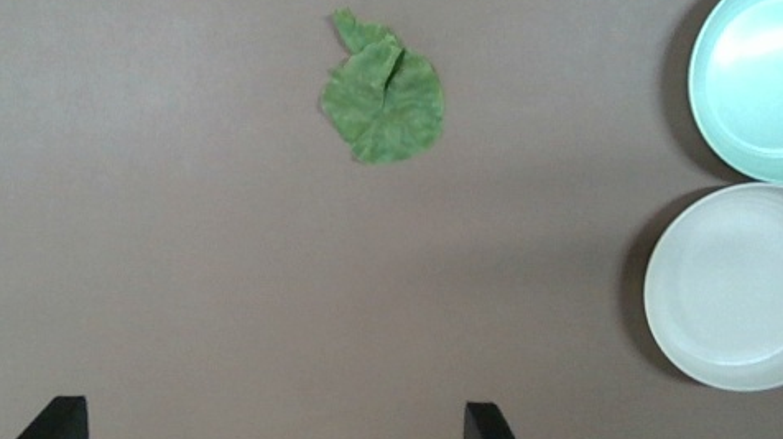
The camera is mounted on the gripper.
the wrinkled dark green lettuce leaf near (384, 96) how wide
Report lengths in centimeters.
10.9
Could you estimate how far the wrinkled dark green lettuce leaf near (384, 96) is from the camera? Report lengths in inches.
23.1
